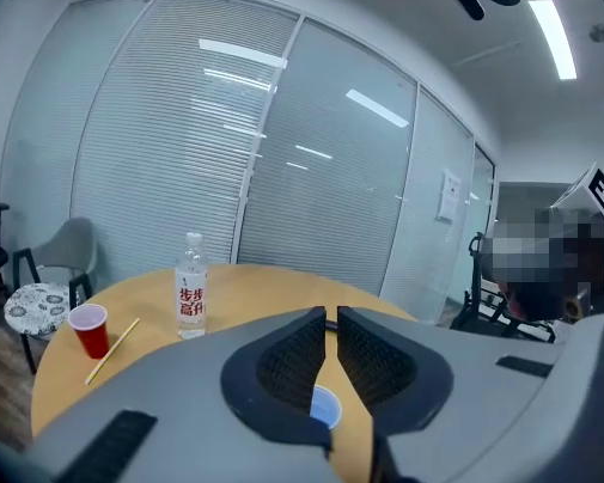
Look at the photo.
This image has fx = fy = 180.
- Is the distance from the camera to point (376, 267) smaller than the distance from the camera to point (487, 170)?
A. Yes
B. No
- A.
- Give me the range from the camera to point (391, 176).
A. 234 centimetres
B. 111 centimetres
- B.
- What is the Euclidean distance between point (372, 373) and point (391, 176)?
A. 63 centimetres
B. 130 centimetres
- B.
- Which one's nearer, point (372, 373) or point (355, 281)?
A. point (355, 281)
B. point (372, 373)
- B.
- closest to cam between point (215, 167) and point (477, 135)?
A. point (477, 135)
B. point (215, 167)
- B.
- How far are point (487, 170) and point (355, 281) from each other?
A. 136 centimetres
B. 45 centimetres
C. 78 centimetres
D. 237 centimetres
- D.
